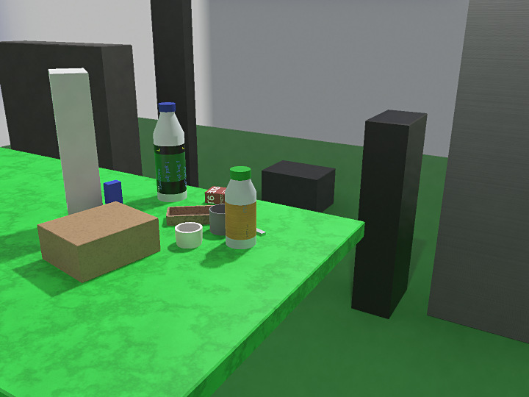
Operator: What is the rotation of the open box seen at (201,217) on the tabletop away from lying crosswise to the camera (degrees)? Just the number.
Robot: 7
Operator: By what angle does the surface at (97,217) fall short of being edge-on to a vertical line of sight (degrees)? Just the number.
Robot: 90
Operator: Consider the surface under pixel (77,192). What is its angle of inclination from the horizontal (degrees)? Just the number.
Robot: 90
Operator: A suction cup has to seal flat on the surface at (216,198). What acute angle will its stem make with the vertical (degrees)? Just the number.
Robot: 90
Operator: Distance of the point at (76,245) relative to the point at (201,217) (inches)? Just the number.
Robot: 9.4
